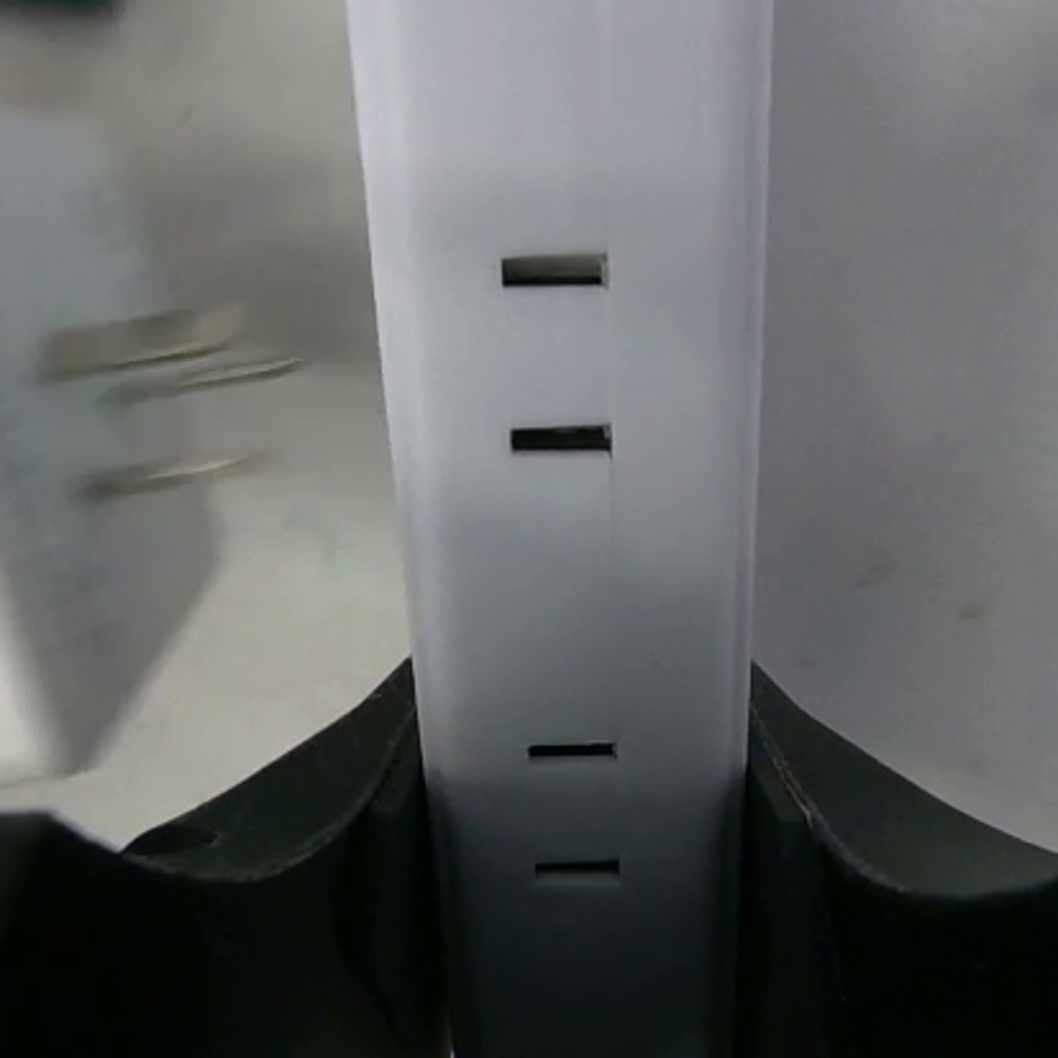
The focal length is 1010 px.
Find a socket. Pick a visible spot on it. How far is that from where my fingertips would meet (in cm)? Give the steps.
Where the fingertips would meet: pixel (587, 652), depth ≈ 14.9 cm
Socket: pixel (564, 157), depth ≈ 7.2 cm
Ahead = object depth − fingertip depth = 7.2 − 14.9 = -7.7 cm
Right of the fingertips ≈ -0.1 cm
Down from the fingertips ≈ -4.5 cm
Straight-line distance = √(ahead² + right² + down²) = √((-7.7)² + (-0.1)² + (-4.5)²) = 8.9 cm
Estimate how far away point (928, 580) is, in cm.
14.8
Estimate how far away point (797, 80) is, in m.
0.131
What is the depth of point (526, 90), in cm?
7.0
